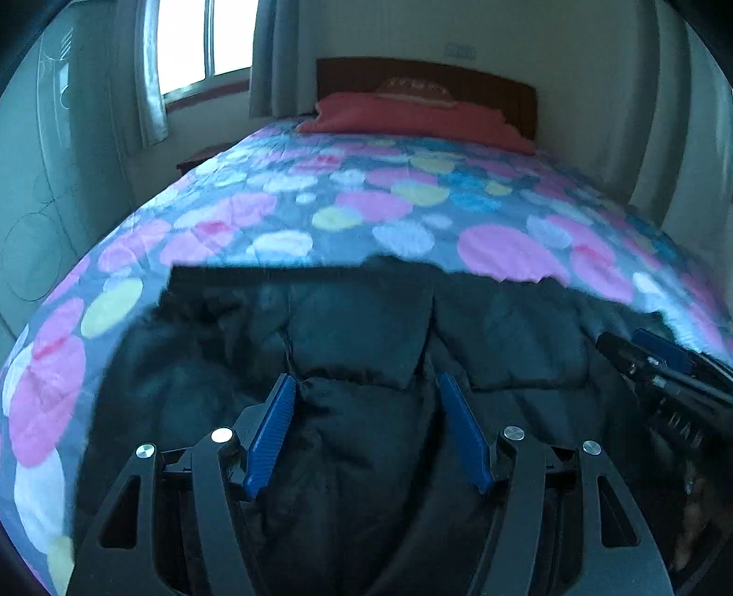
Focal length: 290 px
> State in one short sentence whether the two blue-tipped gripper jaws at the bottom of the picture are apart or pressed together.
The two jaws are apart.
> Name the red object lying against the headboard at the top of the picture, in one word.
Pillow
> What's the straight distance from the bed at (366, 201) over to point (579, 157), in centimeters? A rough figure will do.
114 cm
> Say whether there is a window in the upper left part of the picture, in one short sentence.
Yes, there is a window in the upper left.
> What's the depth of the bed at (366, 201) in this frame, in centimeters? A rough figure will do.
42 cm
